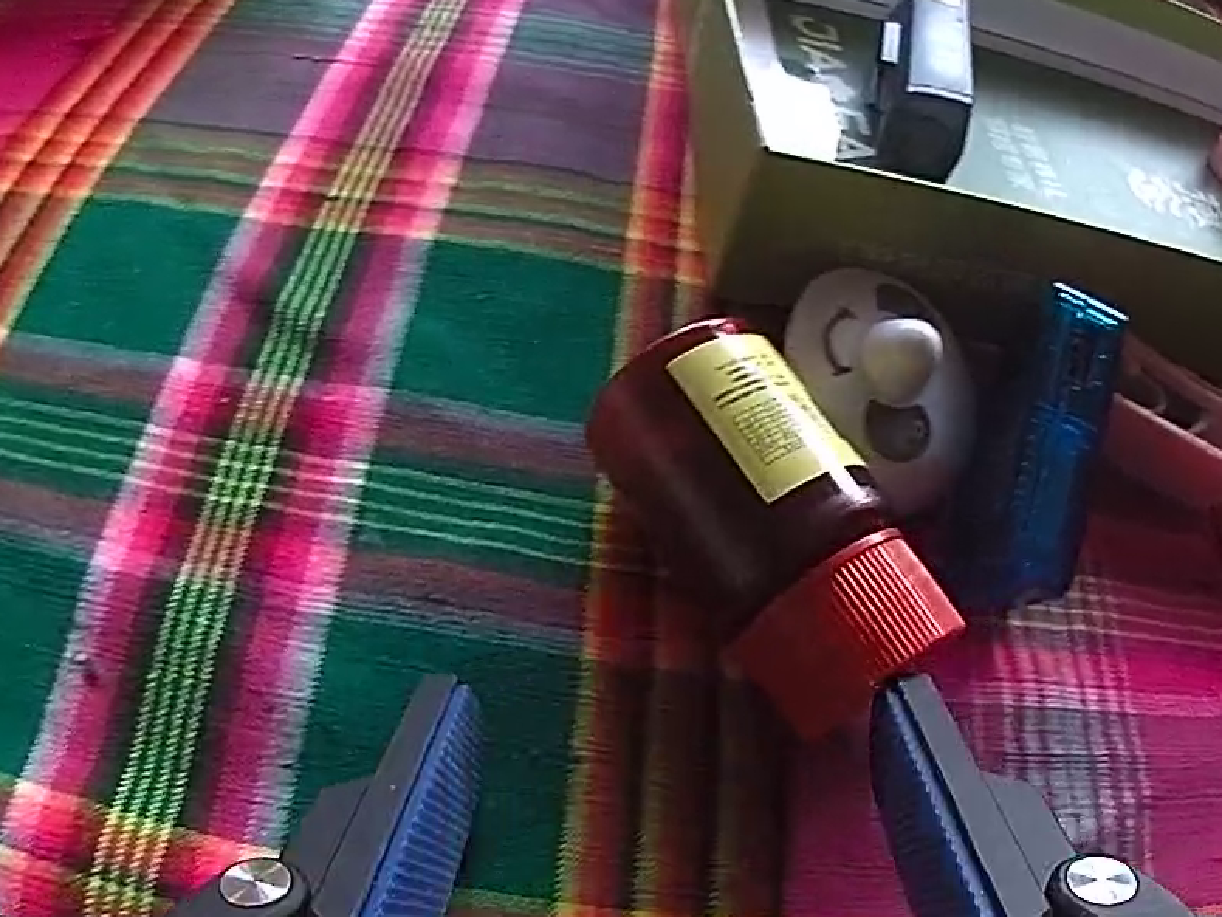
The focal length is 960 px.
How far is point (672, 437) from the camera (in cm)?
13.1
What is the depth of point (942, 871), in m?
0.087
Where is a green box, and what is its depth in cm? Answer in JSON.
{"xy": [1105, 93], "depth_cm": 28.0}
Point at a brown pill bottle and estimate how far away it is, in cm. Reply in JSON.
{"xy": [751, 497], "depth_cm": 12.6}
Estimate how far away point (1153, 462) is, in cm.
17.3
